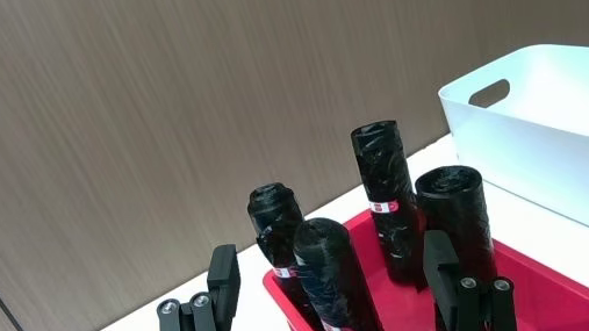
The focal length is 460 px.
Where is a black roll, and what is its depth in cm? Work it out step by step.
Location: (331, 276)
Edge pixels: (308, 297), (363, 276)
Apparent size = √((363 - 308)² + (297 - 276)²) = 59 px
True size ≈ 4.2 cm
Distance from the camera = focal length · true size / apparent size = 460 · 4.2 / 59 = 32.7 cm
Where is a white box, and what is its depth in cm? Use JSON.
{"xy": [582, 138], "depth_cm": 41.1}
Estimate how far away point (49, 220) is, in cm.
50.0
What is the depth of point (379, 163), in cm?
42.5
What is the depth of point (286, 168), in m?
0.62
